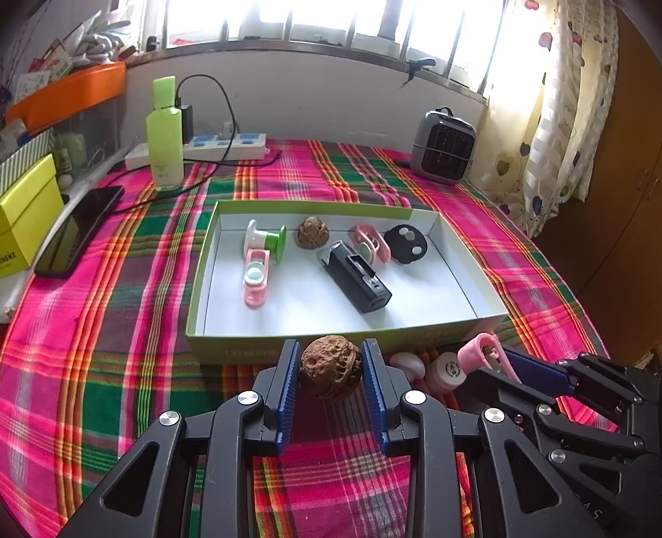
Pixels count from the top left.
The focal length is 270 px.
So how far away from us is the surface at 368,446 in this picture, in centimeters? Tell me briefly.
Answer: That's 13.5 centimeters.
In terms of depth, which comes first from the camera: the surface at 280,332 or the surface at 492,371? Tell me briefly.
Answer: Looks like the surface at 492,371.
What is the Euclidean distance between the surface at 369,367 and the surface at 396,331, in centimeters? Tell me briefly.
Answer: That's roughly 6.6 centimeters.
